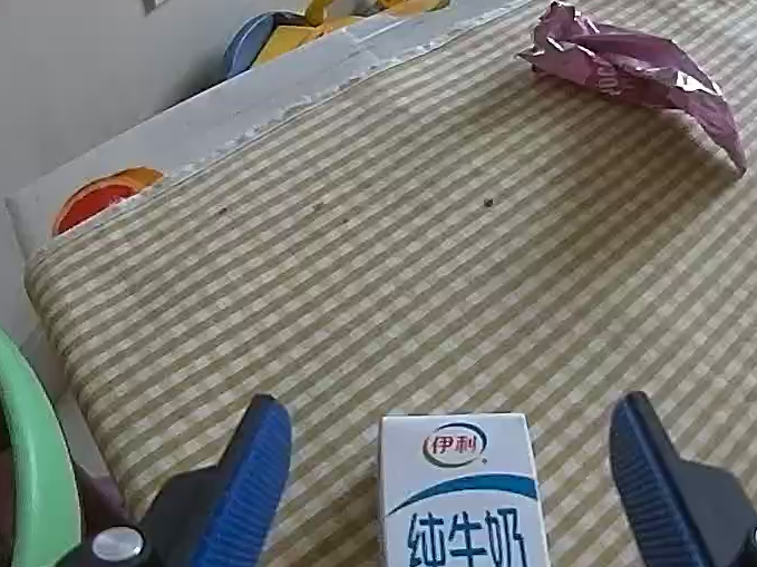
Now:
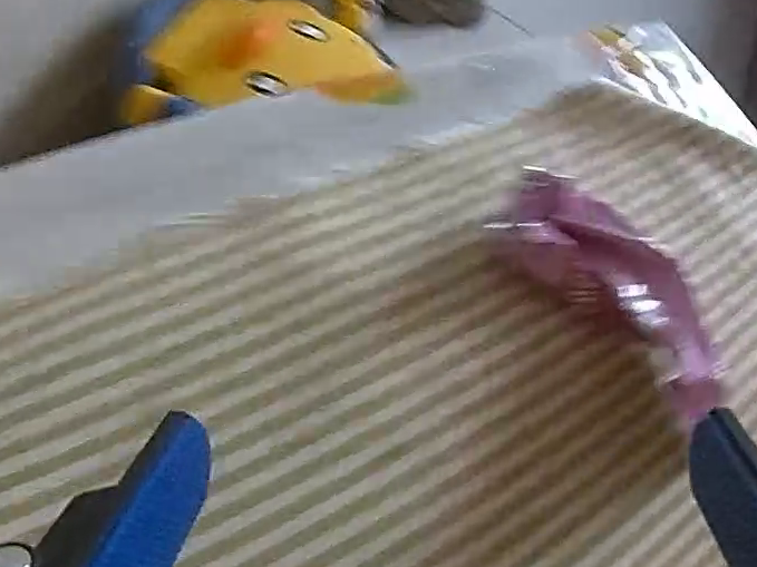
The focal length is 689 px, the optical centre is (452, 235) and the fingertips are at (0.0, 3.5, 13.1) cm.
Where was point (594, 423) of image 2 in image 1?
[645, 163]
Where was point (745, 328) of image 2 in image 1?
[754, 94]
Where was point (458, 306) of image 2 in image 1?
[519, 110]
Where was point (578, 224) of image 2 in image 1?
[591, 37]
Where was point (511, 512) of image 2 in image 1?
[593, 227]
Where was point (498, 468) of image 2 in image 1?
[576, 200]
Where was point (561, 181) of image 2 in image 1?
[570, 11]
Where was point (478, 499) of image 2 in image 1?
[566, 221]
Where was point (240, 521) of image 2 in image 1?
[381, 269]
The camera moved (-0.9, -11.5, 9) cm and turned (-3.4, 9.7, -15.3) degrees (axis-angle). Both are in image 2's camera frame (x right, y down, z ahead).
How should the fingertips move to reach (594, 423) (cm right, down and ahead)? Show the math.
Match in image 1: (645, 163)
Lens distortion: small
Without the rotation = (645, 163) rotated by (3.4, -9.7, 15.3) degrees = (543, 162)
Disparity in y = 162 - 423 = -261 px
Pixels from centre = 162 - 235 = -73 px
Depth = (focal length × move down - pixels from centre × move ahead) / disparity = (689 × (-11.5) - (-73) × 9) / (-261) = (-7923.5 - (-657)) / (-261) = -7266.5 / (-261) = 27.8 cm
Right of the camera ≈ 6.0 cm
Down from the camera ≈ 7.9 cm
Offset = (right, down, depth) - fingertips = (6.0, 7.9, 27.8) - (0.0, 3.5, 13.1) = (6.0, 4.4, 14.7) cm
Would the fingertips close on that exact spot? no
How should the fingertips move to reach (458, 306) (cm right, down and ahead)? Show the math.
Match in image 1: (519, 110)
Lens distortion: small
Without the rotation = (519, 110) rotated by (3.4, -9.7, 15.3) degrees = (440, 75)
Disparity in y = 75 - 306 = -231 px
Pixels from centre = 75 - 235 = -160 px
Depth = (focal length × move down - pixels from centre × move ahead) / disparity = (689 × (-11.5) - (-160) × 9) / (-231) = (-7923.5 - (-1440)) / (-231) = -6483.5 / (-231) = 28.1 cm
Right of the camera = (x - centre x) × depth / focal length = (458 - 452) × 28.1 / 689 = 0.2 cm
Down from the camera = (y - centre y) × depth / focal length = (306 - 235) × 28.1 / 689 = 2.9 cm
Offset = (right, down, depth) - fingertips = (0.2, 2.9, 28.1) - (0.0, 3.5, 13.1) = (0.2, -0.6, 15.0) cm
Would the fingertips close on that exact spot? no
